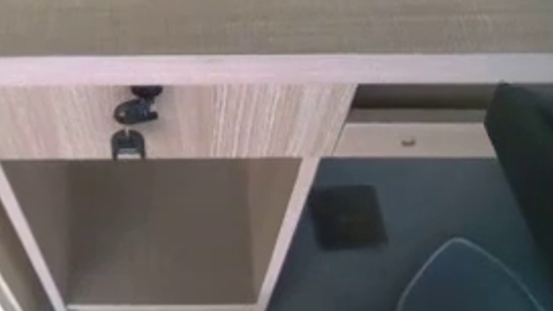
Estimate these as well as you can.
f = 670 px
Q: For the point at (163, 127) and the point at (271, 257), which is farther from the camera?
A: Of the point at (163, 127) and the point at (271, 257), the one sitting further away is the point at (271, 257).
Q: Depth reading at the point at (501, 273)?
A: The point at (501, 273) sits 1.145 m from the camera.
Q: depth from camera for the point at (501, 299)
A: From the lens, the point at (501, 299) is about 1.122 m away.
Q: Guess how far the point at (344, 283) is from the lens.
A: The scene depth at the point at (344, 283) is 1.095 m.
Q: Tell me the distance from the viewpoint to the point at (352, 234).
A: The distance between the lens and the point at (352, 234) is 1.138 m.
Q: The point at (503, 228) — depth?
A: The camera sees the point at (503, 228) at a depth of 1.188 m.
